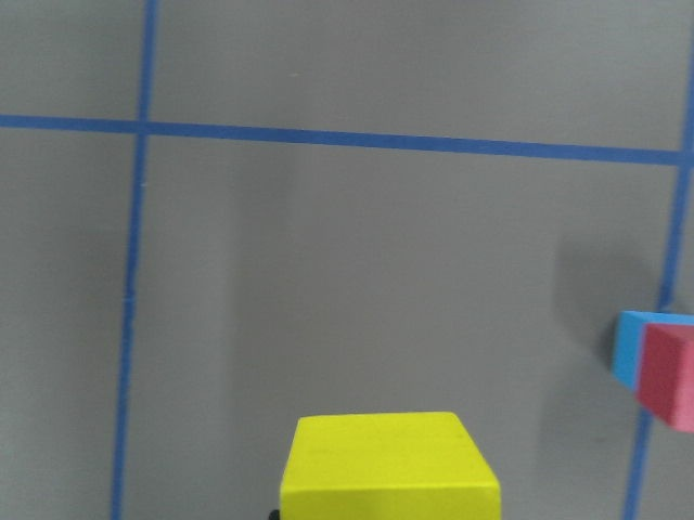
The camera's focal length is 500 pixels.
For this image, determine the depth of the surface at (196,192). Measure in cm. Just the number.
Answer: 39.2
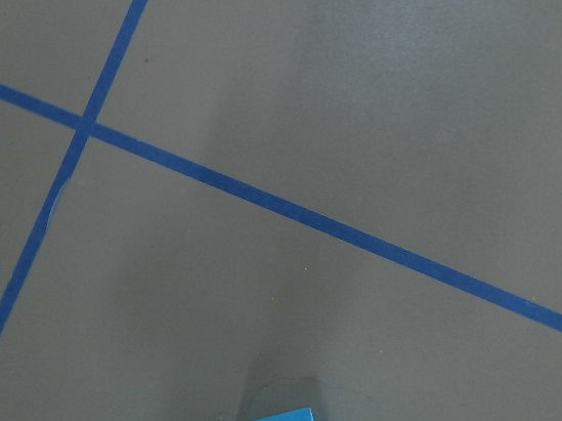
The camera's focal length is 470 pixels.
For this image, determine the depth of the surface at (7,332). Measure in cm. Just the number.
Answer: 31.2
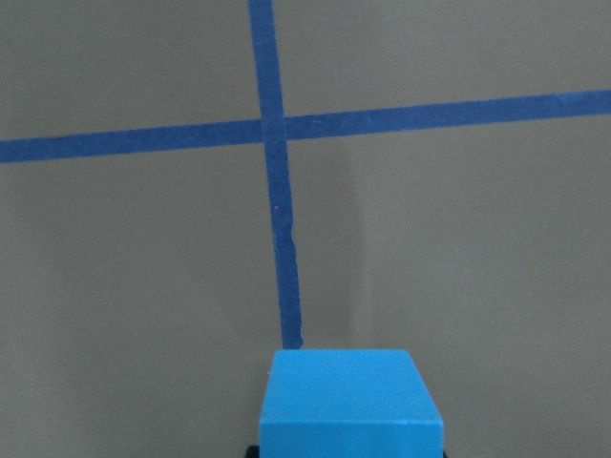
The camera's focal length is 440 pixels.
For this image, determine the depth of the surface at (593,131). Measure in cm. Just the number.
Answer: 19.0
